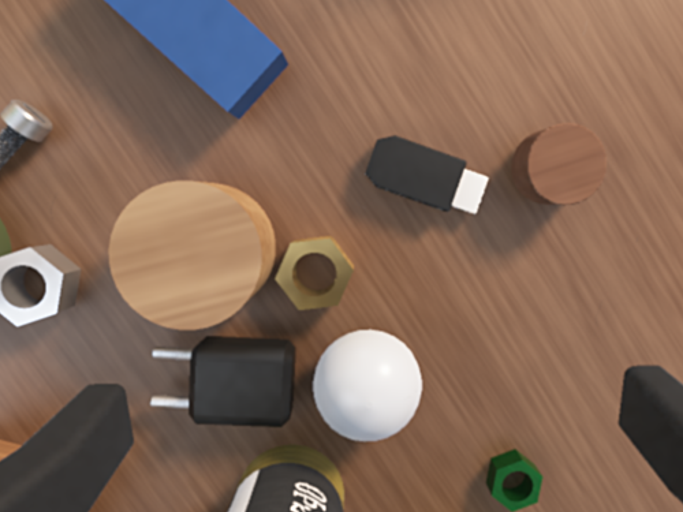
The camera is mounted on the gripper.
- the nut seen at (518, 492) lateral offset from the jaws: Right by 6.0 cm.
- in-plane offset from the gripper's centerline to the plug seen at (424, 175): Right by 2.0 cm and up by 3.4 cm.
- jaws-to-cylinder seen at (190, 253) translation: Left by 6.1 cm, up by 1.3 cm and forward by 7.2 cm.
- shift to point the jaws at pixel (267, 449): Left by 4.4 cm and down by 7.7 cm.
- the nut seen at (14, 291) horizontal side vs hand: Left.
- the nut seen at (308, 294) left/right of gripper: Left.
